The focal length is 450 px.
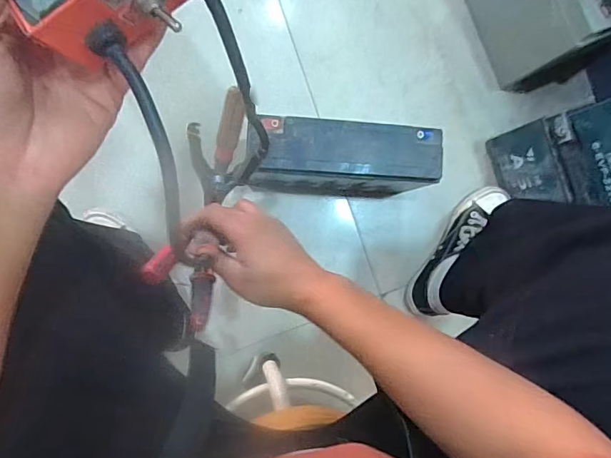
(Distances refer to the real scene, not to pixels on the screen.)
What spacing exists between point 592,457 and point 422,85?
0.65 metres

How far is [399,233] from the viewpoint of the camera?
78.5 cm

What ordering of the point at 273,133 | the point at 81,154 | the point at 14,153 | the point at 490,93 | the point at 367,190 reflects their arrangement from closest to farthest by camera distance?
1. the point at 14,153
2. the point at 81,154
3. the point at 273,133
4. the point at 367,190
5. the point at 490,93

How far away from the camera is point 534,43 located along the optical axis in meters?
0.70

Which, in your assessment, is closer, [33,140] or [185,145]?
[33,140]

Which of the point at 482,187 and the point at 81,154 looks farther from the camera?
the point at 482,187

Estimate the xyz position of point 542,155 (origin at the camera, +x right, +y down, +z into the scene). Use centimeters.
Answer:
(35.2, -10.9, 67.3)

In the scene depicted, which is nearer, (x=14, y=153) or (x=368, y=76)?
(x=14, y=153)

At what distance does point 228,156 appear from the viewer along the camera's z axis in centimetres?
53.0

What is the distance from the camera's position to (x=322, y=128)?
59.0 centimetres

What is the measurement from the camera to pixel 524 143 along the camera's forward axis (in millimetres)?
704

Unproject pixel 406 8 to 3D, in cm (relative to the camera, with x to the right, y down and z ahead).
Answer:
(17.2, -37.5, 77.4)

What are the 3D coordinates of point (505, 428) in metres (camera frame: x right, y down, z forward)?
(0.128, 0.128, 0.291)

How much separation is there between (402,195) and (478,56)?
27.7cm

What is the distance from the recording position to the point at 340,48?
762mm

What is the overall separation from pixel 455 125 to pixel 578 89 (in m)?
0.24

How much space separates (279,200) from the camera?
750 millimetres

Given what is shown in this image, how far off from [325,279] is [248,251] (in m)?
0.07

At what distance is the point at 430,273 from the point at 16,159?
0.61m

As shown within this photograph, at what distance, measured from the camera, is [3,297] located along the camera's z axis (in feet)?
0.85

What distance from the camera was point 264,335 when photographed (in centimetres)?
75.5

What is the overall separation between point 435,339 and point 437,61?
0.59 meters

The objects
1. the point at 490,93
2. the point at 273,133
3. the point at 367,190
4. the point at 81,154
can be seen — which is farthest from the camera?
the point at 490,93
